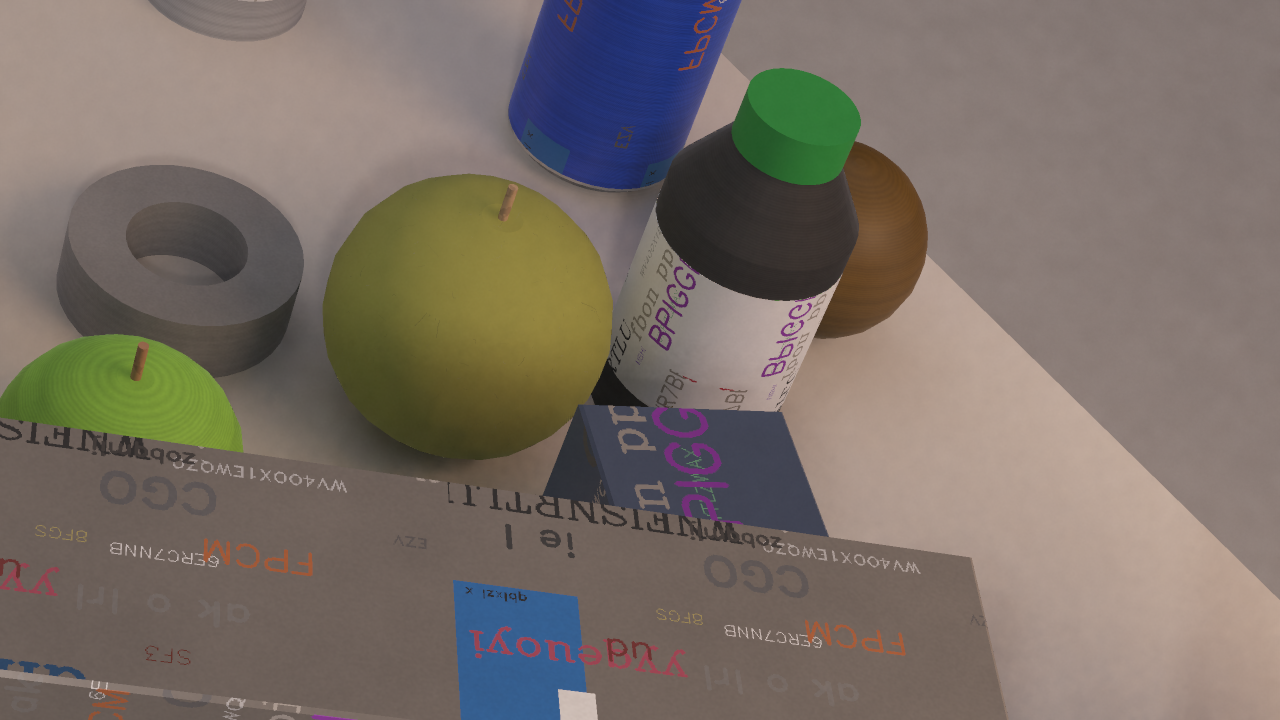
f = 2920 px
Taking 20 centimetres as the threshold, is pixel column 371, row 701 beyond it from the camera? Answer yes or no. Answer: yes
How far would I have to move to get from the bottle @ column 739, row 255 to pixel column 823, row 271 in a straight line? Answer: roughly 2.4 centimetres
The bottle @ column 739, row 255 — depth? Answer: roughly 73.2 centimetres
